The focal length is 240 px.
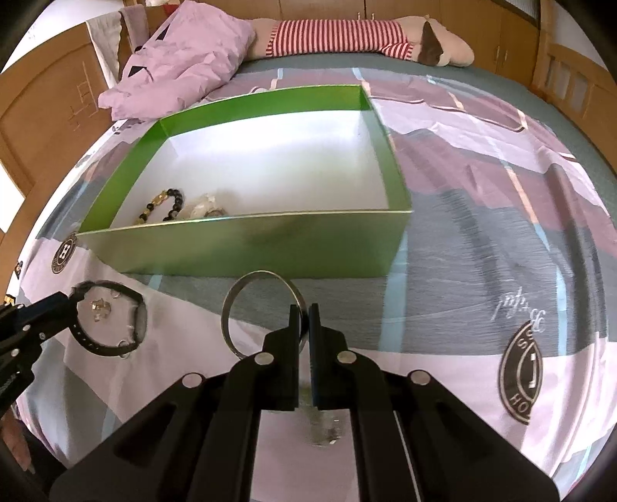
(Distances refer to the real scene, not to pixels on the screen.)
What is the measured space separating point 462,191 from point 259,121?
249 mm

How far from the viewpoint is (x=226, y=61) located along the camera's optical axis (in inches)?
19.06

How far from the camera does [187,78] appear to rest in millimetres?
422

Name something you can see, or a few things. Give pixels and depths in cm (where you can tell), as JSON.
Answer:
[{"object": "green box", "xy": [247, 251], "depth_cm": 15.0}, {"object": "silver bangle", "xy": [262, 309]}]

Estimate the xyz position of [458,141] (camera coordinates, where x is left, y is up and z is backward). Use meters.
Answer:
(-0.225, 0.161, -0.265)

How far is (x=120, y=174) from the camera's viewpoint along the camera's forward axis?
19.9cm

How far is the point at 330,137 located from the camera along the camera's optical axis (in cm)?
27.8

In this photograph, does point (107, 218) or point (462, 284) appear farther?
point (107, 218)

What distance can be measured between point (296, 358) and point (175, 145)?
343mm

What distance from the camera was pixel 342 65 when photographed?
20.47 inches

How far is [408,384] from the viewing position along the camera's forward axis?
0.063 m

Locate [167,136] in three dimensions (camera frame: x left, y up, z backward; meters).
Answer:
(0.200, 0.167, -0.274)

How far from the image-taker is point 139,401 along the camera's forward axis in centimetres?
13.1

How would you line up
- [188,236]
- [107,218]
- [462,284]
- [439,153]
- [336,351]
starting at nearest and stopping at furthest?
[336,351]
[188,236]
[462,284]
[107,218]
[439,153]

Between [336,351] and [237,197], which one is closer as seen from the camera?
[336,351]

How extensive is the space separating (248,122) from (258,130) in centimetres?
1.7

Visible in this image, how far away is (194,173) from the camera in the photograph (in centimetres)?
27.6

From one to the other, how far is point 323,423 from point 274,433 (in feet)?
0.110
